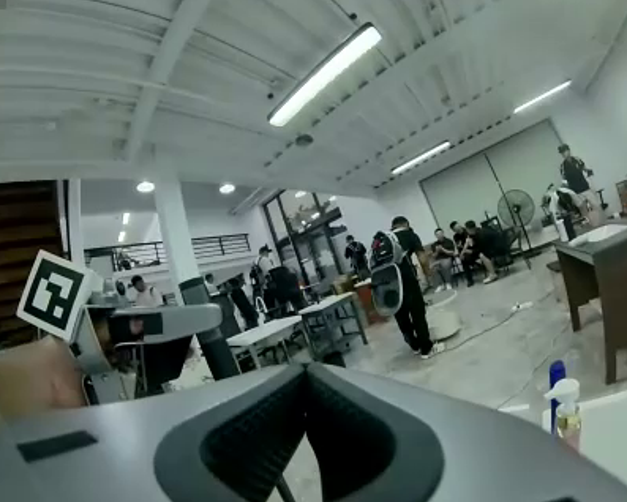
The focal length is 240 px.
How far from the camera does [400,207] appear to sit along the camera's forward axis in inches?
188.82

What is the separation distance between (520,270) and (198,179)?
5.00 meters

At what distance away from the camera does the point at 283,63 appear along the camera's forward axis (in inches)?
67.95

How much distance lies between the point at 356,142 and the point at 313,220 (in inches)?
63.45

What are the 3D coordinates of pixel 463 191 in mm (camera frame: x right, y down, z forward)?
(2882, -1139, 4123)

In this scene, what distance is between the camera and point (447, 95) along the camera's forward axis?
2793 millimetres

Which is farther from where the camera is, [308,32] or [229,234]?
[229,234]

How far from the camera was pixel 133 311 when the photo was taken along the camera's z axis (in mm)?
174

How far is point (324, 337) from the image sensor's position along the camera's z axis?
10.127 ft

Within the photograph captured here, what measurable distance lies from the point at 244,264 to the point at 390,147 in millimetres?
3490

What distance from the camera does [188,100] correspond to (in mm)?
1732

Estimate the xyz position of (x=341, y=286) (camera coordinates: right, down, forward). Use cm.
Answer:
(52.8, 65.9, 440.3)

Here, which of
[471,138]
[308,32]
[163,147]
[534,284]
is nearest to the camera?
[308,32]

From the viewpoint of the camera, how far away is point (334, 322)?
123.33 inches

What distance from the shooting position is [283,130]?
266.6 cm

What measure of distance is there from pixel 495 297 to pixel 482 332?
105.7cm

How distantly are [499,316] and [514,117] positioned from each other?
12.543 ft

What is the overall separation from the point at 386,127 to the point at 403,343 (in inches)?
119.29

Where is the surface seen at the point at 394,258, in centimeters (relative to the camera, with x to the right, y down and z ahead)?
(69.6, 6.1, 201.8)

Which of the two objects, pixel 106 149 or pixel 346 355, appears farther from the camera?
pixel 346 355

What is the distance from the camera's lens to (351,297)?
3.20 metres

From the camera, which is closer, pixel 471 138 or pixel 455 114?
pixel 455 114

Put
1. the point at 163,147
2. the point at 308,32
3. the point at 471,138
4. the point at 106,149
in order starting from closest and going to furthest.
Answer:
the point at 308,32, the point at 106,149, the point at 163,147, the point at 471,138
